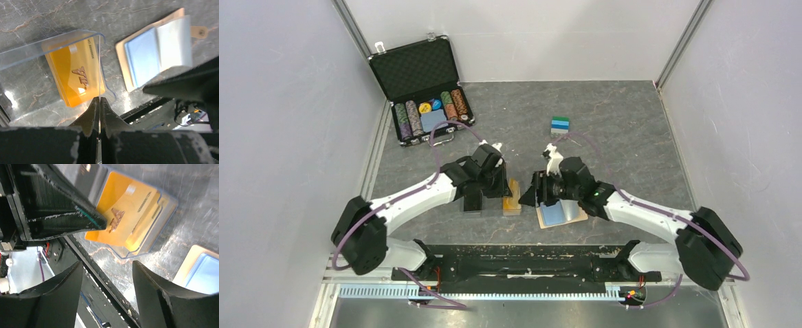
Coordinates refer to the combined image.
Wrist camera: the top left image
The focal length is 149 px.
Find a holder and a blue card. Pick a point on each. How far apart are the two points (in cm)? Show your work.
Holder: pixel (121, 51), depth ≈ 24.1 cm
Blue card: pixel (140, 56), depth ≈ 25.6 cm
Gap in the image plane ≈ 3.6 cm
Depth gap = 25.6 - 24.1 = 1.5 cm
Total distance = sqrt(gap in the image plane^2 + depth gap^2) = sqrt(3.6^2 + 1.5^2) = 3.9 cm
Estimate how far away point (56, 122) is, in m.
0.24
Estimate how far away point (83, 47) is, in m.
0.17
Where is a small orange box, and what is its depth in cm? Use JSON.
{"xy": [76, 73], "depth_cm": 18.3}
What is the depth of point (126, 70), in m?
0.26
